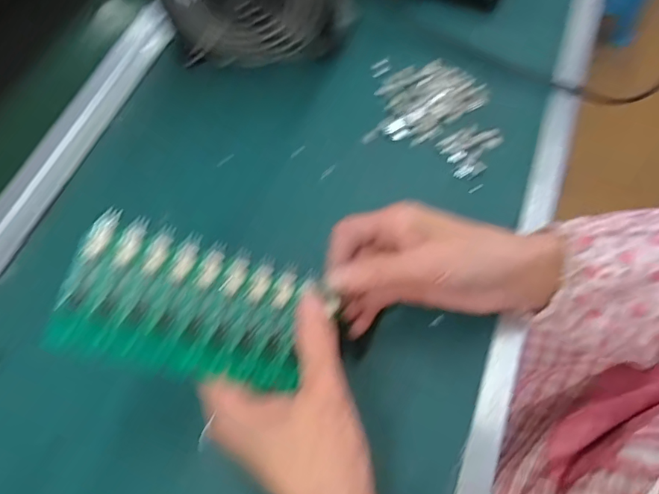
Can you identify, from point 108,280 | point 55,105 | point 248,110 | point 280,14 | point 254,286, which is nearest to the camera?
point 108,280

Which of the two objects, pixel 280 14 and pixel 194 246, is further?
pixel 280 14

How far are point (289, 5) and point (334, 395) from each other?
12.64 inches

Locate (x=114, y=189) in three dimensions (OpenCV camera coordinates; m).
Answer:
(-0.183, -0.049, 0.418)

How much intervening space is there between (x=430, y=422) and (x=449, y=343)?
5.4cm

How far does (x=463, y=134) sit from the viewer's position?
393 mm

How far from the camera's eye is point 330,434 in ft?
0.77

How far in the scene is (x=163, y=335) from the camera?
24.4 centimetres

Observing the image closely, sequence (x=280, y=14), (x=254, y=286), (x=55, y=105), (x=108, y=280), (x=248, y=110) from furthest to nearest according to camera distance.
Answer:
(x=55, y=105), (x=248, y=110), (x=280, y=14), (x=254, y=286), (x=108, y=280)

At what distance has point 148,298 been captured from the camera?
0.807ft

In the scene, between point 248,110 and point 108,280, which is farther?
point 248,110

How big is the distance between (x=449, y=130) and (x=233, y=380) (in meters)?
0.27

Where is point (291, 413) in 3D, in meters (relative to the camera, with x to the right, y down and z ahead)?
(-0.019, 0.082, 0.238)

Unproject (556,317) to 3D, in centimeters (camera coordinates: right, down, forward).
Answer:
(14.4, 4.5, 30.1)

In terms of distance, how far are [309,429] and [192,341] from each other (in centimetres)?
7.4

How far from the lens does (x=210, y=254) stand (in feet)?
0.87

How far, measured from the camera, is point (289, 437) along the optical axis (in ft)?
0.77

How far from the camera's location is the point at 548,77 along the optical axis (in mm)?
402

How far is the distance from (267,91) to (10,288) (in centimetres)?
27.1

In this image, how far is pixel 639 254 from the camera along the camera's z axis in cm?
27.6

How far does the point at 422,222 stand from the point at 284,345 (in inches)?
4.25

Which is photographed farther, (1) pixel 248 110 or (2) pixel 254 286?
(1) pixel 248 110

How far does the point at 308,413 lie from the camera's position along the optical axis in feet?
0.78
